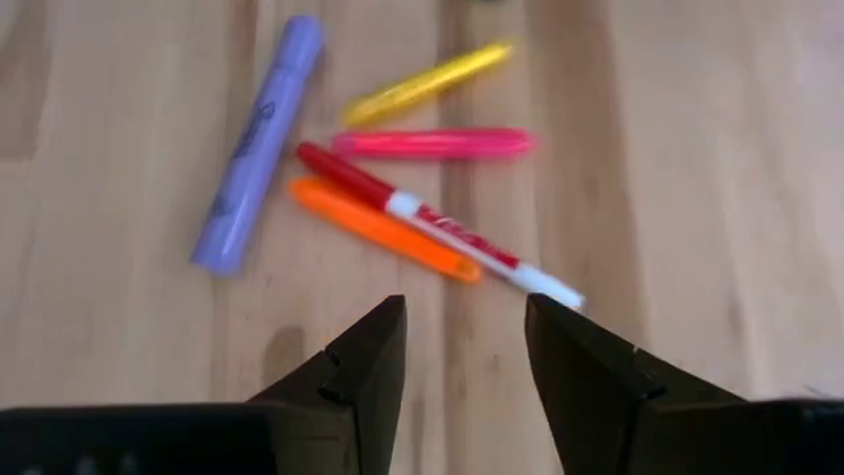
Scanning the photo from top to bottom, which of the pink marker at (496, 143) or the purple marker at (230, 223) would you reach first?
the pink marker

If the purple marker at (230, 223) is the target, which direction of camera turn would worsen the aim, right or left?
right

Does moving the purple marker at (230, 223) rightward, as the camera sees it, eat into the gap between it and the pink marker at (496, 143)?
yes

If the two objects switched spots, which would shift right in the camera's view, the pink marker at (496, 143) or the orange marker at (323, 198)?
the orange marker

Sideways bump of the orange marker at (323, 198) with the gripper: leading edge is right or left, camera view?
left

